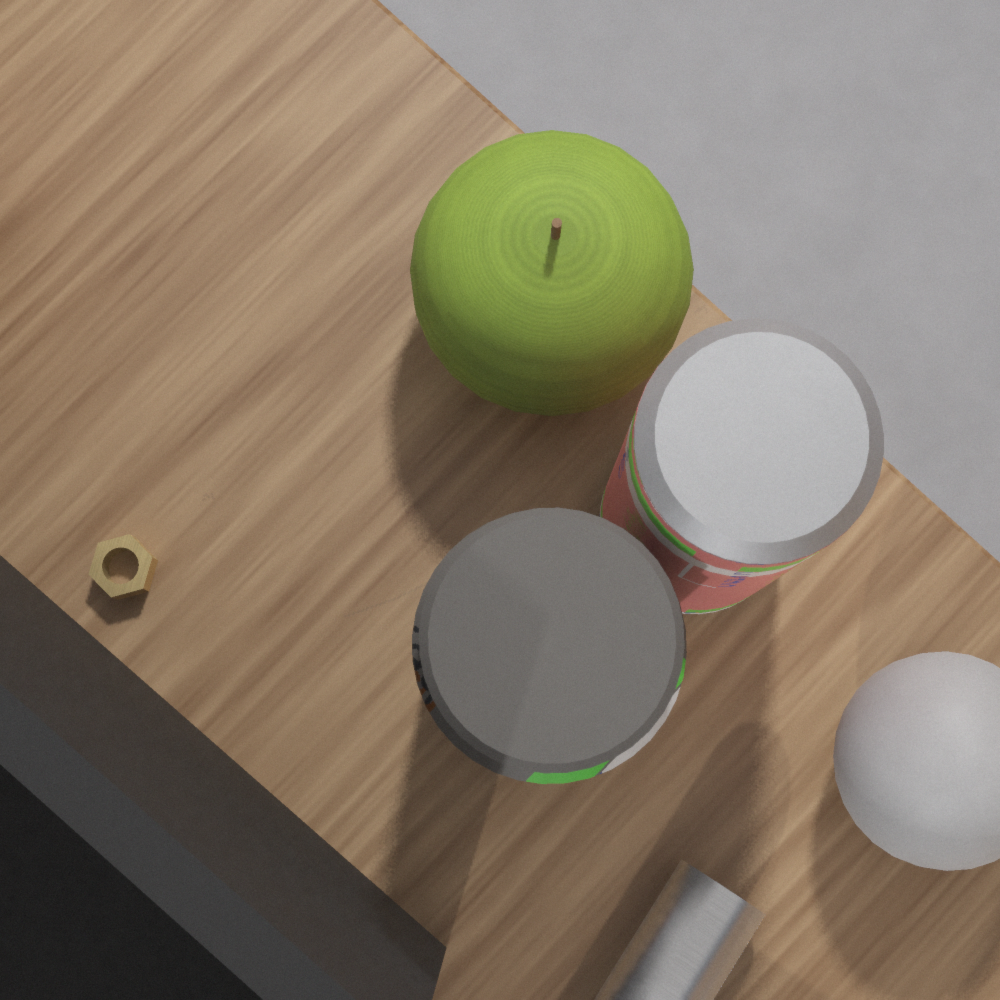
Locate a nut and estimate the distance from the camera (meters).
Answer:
[105,559], 0.479 meters

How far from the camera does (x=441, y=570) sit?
14.13 inches

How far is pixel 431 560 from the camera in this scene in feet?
1.592

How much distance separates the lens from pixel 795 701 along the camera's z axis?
1.572 feet

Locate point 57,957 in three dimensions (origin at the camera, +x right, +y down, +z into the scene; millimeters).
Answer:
(-122, 126, 466)

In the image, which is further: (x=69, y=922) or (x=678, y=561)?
(x=69, y=922)

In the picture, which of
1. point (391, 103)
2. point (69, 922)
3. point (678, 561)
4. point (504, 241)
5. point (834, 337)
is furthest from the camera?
point (834, 337)

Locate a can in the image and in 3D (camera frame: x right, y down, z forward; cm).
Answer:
(745,458), at (5.1, -0.9, 35.3)

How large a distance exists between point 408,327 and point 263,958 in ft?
0.768

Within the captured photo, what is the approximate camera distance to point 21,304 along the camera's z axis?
1.629ft

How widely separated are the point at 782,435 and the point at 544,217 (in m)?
0.105

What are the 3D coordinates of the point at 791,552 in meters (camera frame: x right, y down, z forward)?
(0.061, 0.011, 0.353)

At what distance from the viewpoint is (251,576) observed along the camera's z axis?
1.589 ft

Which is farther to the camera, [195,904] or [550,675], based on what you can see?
[550,675]

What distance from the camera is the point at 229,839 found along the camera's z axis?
35.1 cm

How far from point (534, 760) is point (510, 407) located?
5.21 inches

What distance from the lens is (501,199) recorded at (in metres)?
0.430

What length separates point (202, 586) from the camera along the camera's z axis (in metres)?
0.484
